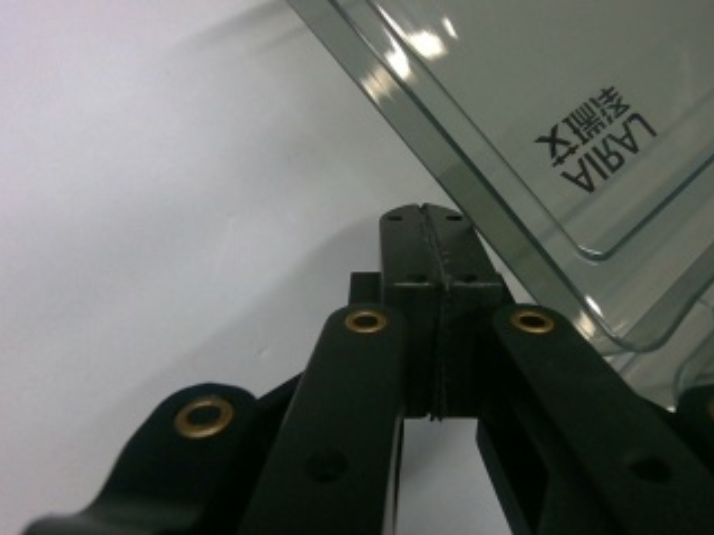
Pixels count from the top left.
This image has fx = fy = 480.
The image puts point 128,43 at a depth of 124 millimeters.
Judging by eye, point 72,335 is 98 millimeters from the camera.
The image puts point 148,295 at a depth of 102 millimeters.
Seen from the camera, point 128,288 lies at a depth of 102 millimeters.
